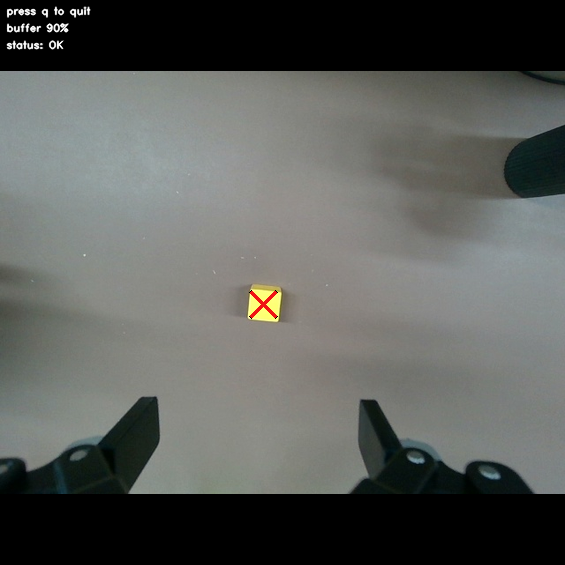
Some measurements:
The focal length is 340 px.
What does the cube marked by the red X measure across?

54 millimetres

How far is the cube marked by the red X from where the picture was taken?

548 millimetres

